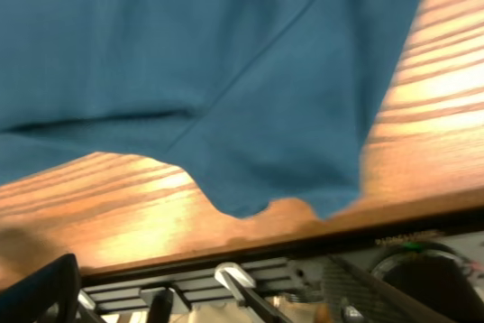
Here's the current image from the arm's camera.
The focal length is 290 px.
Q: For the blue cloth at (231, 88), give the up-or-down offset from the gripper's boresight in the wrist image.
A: In tool coordinates, the vertical delta from the gripper's pointing axis to the blue cloth is 3.4 centimetres up.
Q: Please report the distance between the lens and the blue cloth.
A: From the viewpoint of this photo, the blue cloth is 19.8 centimetres away.
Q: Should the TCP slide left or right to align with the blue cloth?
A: Relative to the end effector, the blue cloth falls on the right.
